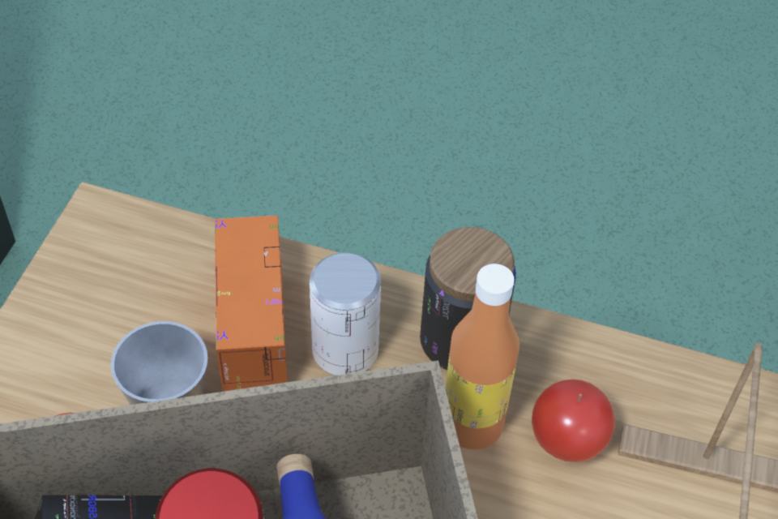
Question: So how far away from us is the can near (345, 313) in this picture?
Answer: 1130 millimetres.

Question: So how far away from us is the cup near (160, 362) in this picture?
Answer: 1191 millimetres.

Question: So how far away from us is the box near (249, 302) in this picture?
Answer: 1163 millimetres.

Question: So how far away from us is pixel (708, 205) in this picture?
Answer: 2444 millimetres.

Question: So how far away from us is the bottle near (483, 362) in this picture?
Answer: 1061 millimetres.

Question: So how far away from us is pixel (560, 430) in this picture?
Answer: 1123 millimetres.

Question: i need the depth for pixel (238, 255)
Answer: 1197 millimetres.

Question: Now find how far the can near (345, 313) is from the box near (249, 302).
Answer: 98 millimetres.

